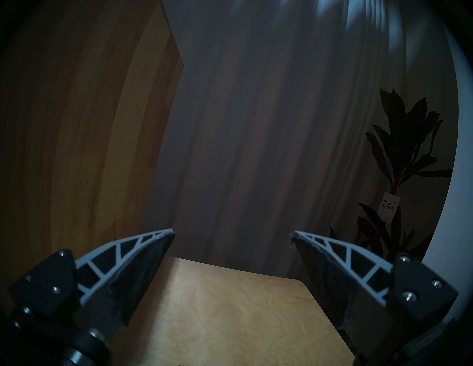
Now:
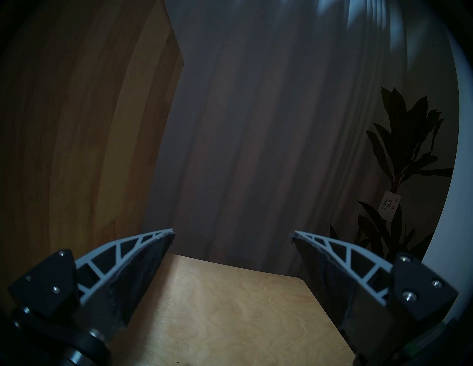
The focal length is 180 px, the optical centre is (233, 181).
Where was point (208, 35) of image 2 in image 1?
[207, 38]
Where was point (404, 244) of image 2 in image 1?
[403, 245]
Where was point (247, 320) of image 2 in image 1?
[247, 323]
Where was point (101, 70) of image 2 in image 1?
[101, 76]
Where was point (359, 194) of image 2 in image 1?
[358, 196]
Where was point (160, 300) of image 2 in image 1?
[160, 303]
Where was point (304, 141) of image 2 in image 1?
[303, 143]
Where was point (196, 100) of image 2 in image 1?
[195, 103]
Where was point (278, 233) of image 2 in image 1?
[278, 235]
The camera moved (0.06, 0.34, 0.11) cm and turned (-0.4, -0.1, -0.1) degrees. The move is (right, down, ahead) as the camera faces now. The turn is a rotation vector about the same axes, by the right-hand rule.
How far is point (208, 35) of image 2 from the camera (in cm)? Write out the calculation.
In image 1: (207, 38)
Lens distortion: too large to triangulate
Depth by eye ≈ 82.5 cm
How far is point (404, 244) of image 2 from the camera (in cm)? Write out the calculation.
In image 1: (403, 245)
Lens distortion: too large to triangulate
Depth by eye ≈ 68.7 cm
